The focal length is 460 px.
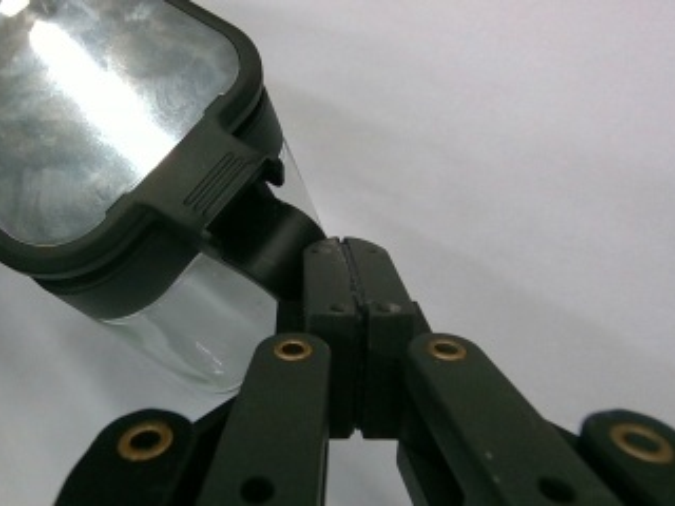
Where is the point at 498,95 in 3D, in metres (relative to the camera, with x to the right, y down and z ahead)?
(0.073, -0.071, 0.213)

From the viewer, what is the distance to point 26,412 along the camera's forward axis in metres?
0.178

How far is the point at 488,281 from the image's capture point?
0.164m

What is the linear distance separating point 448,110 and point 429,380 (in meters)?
0.175

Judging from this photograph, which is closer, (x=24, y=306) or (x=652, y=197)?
(x=652, y=197)

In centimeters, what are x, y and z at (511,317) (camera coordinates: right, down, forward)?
(5.7, 2.1, 15.6)

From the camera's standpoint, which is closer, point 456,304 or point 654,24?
point 456,304

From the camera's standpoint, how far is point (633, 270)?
0.155 m

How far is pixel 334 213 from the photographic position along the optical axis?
0.197 m

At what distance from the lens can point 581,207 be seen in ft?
0.565

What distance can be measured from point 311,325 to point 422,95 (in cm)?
17.9

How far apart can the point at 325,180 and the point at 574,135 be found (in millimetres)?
103

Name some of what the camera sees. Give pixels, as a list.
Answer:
- black lid (58, 117)

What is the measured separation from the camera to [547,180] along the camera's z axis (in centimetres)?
18.2

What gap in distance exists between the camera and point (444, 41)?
0.244 metres

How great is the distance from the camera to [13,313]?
0.209 meters

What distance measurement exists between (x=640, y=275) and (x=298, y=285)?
0.402 ft

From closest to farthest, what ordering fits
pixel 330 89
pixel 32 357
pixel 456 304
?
pixel 456 304 < pixel 32 357 < pixel 330 89
